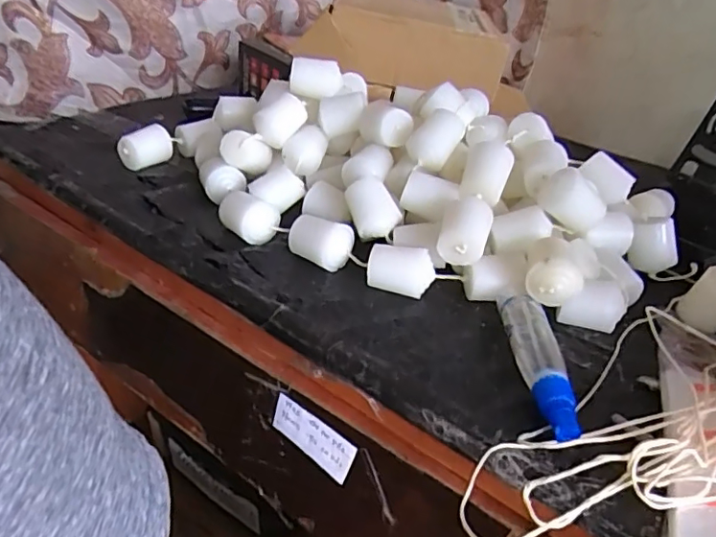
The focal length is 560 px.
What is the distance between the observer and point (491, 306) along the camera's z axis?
43.5 cm

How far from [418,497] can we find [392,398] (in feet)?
0.211

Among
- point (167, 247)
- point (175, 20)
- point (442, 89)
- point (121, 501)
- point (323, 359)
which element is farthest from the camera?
point (175, 20)

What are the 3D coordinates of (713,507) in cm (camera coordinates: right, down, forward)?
(17.8, 12.0, 28.1)

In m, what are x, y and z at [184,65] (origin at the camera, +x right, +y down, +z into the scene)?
(-0.289, -0.338, 0.934)

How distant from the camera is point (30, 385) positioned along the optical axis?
176 mm

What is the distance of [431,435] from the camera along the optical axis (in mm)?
334

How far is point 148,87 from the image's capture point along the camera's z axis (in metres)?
0.948

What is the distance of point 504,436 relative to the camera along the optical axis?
0.320 m

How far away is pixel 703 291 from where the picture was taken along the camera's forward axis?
42.9cm

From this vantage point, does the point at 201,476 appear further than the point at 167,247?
Yes

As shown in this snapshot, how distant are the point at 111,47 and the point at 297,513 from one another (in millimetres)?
802

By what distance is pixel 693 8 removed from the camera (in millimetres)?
740

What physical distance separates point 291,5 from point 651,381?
85.2 cm

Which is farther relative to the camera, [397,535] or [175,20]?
[175,20]

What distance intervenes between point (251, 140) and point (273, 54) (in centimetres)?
27.5

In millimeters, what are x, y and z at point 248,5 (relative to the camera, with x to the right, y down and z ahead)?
(-175, -421, 897)

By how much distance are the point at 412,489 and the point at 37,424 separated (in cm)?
23.5

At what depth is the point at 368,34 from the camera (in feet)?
2.015

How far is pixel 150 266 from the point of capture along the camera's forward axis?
480mm

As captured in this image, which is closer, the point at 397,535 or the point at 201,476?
the point at 397,535

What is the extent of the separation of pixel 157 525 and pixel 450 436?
0.162 metres

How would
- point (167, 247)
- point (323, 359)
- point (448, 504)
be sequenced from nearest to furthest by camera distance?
point (448, 504)
point (323, 359)
point (167, 247)
